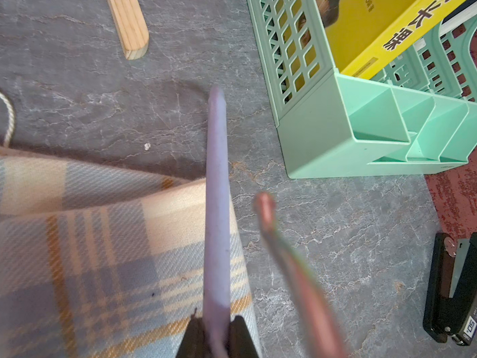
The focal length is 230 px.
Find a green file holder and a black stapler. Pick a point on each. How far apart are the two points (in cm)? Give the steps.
Green file holder: pixel (333, 138), depth ~ 21.2 cm
Black stapler: pixel (463, 289), depth ~ 28.6 cm
Difference across the image ~ 25.7 cm
Depth difference = 28.6 - 21.2 = 7.4 cm
Straight-line distance = sqrt(difference across the image**2 + depth difference**2) = sqrt(25.7**2 + 7.4**2) = 26.7 cm
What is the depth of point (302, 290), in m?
0.241
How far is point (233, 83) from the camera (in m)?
0.282
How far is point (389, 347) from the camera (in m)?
0.263
